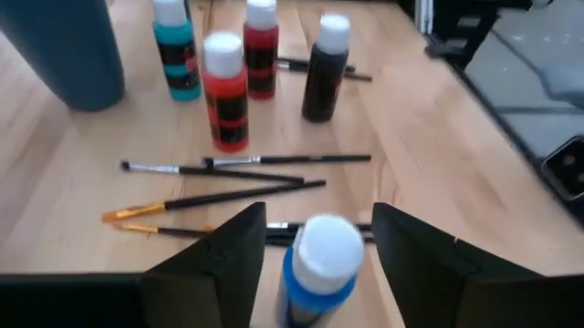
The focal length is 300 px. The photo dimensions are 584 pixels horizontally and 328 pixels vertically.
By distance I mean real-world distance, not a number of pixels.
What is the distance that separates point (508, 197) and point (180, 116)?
0.317 metres

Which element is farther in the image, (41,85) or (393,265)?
(41,85)

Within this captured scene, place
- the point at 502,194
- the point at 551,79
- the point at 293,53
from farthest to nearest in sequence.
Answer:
the point at 551,79, the point at 293,53, the point at 502,194

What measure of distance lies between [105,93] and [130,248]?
0.521 ft

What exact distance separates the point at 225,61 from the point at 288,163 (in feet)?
0.336

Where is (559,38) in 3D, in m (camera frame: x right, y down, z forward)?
(2.083, -1.005, 2.297)

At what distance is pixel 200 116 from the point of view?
0.293 metres

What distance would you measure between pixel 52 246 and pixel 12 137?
128 mm

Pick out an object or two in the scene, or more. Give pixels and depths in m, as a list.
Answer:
- blue paint bottle [318, 260]: 0.106 m

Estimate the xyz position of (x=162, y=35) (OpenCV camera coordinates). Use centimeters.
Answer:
(-11.4, -11.3, 25.3)

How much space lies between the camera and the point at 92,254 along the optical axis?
194mm

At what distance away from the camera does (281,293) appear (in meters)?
0.152

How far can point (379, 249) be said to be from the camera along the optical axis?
0.327 ft

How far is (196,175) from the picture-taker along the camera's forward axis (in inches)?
9.65

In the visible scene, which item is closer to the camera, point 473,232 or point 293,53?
point 473,232

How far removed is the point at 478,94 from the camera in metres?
0.366

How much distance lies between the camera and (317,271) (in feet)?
0.343

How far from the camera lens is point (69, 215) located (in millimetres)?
211
